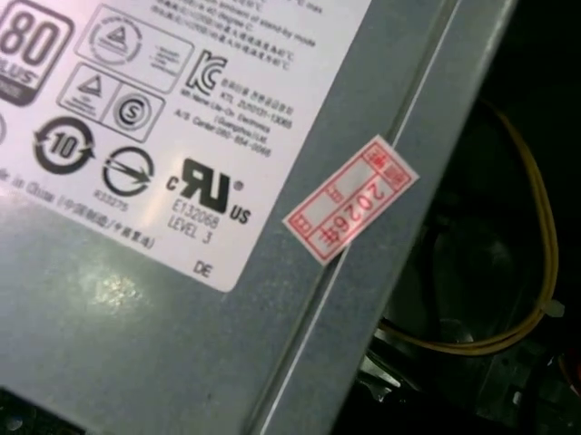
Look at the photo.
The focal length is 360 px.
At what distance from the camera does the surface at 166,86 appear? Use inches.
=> Roughly 1.7 in from the viewpoint.
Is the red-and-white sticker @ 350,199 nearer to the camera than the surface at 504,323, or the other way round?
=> The red-and-white sticker @ 350,199 is closest.
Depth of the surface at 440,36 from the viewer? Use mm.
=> Its depth is about 43 mm.
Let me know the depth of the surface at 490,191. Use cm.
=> Around 17.4 cm.
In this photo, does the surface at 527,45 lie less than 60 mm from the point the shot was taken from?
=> No.
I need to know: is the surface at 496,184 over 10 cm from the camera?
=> Yes.
